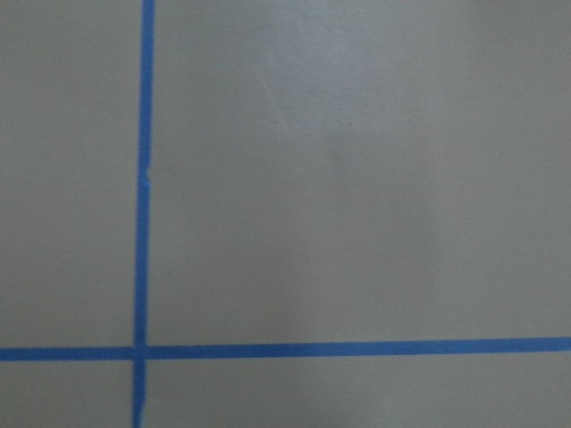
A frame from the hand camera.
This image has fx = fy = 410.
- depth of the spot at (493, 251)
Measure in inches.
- approx. 11.8 inches
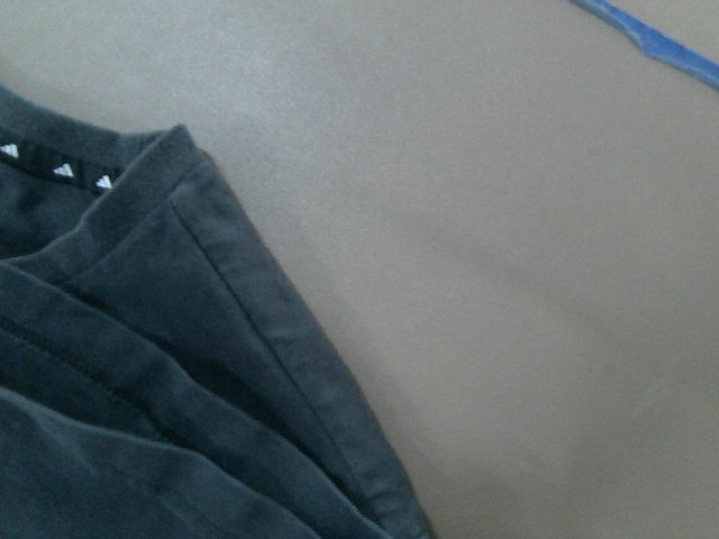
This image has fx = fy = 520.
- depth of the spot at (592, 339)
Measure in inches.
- approx. 6.0 inches
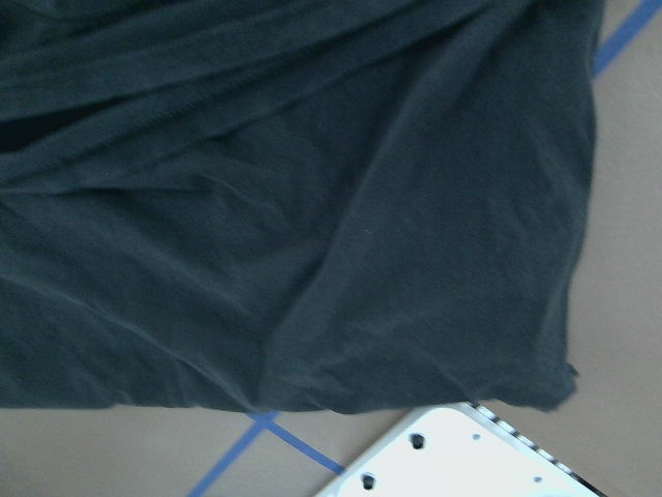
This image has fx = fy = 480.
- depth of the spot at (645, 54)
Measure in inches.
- approx. 9.5 inches
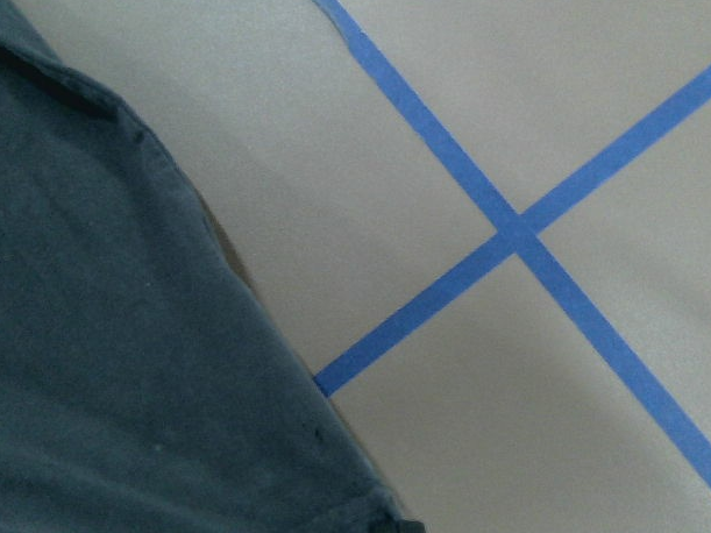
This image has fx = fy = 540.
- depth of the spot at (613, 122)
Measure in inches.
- approx. 8.2 inches
